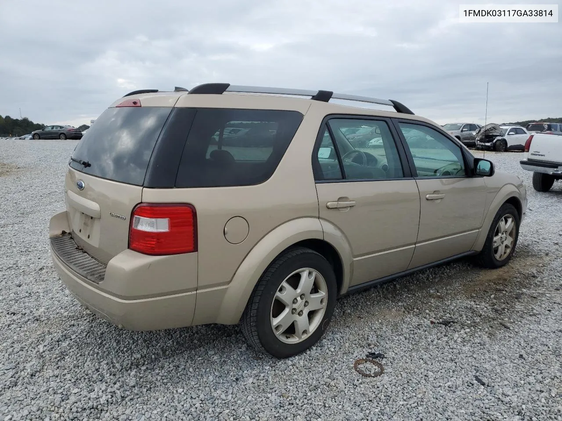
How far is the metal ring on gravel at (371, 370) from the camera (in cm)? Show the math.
Endpoints: (353, 366), (384, 369)
Actual size ≈ 20.6 cm
Size in the image = sqrt((384 - 353)^2 + (369 - 366)^2) = 31 px
Focal length ≈ 430 px
Distance from the camera = focal length * actual size / size in the image = 430 * 20.6 / 31 = 285.7 cm
